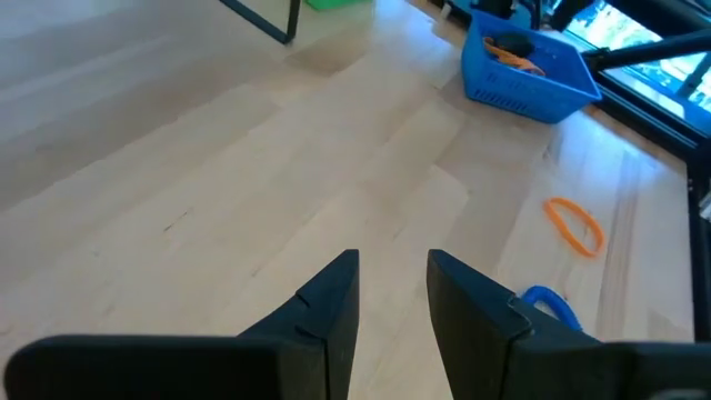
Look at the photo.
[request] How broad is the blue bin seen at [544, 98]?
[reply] 163 millimetres
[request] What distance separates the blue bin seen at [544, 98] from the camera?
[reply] 413 millimetres
